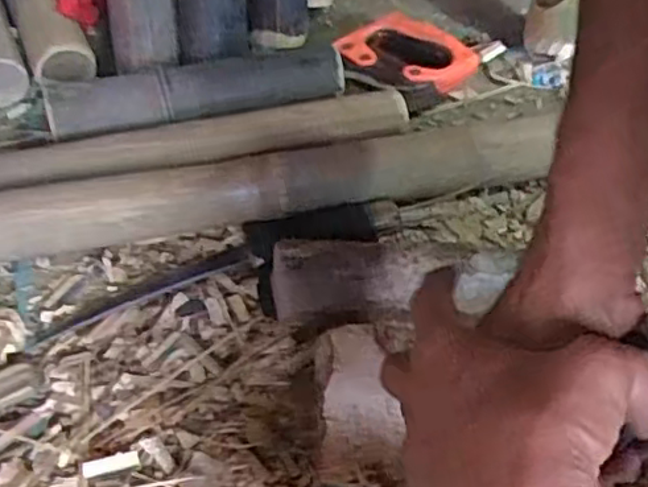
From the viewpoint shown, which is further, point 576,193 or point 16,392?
point 16,392

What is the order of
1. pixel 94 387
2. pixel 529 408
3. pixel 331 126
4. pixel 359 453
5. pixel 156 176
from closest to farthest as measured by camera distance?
pixel 529 408 → pixel 359 453 → pixel 94 387 → pixel 156 176 → pixel 331 126

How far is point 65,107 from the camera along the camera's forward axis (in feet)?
2.09

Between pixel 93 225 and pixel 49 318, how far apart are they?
0.08 m

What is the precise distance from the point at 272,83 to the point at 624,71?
1.270 feet

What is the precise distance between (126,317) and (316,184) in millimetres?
183

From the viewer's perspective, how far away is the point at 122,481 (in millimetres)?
481

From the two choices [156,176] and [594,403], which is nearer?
[594,403]

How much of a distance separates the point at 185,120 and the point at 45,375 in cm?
24.2

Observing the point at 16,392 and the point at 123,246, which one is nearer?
the point at 16,392

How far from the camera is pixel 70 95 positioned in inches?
25.22

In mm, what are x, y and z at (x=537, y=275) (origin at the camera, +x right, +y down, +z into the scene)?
(90, 14, 322)

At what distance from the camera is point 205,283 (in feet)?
1.95

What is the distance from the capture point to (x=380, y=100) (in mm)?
686

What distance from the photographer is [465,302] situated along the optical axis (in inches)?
22.09

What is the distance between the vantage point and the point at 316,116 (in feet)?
2.18

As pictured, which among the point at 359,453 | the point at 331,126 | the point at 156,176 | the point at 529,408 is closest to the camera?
the point at 529,408

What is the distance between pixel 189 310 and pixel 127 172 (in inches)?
4.83

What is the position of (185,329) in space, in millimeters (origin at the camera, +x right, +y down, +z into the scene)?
(-106, 66, 571)

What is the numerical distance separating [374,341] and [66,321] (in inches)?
9.45

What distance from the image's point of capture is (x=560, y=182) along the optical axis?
13.05 inches

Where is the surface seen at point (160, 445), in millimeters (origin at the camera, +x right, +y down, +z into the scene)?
(-111, 138, 500)

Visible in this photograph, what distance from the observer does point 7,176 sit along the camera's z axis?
0.60m
